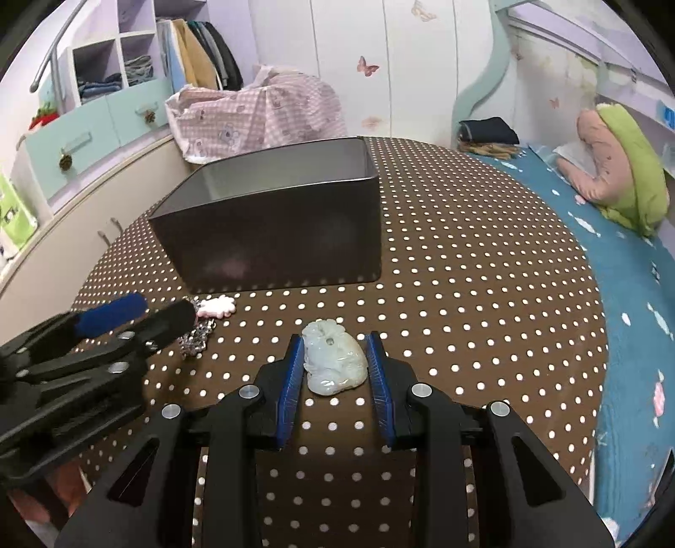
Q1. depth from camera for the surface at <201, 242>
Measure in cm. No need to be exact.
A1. 14 centimetres

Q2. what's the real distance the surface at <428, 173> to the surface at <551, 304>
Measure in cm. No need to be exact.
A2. 21 centimetres

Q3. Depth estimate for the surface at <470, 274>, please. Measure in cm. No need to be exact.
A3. 16 centimetres

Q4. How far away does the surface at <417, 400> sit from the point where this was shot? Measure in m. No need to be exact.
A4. 0.07 metres

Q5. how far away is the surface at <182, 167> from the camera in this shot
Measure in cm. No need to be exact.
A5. 89 centimetres

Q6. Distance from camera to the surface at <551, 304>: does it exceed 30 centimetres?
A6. no

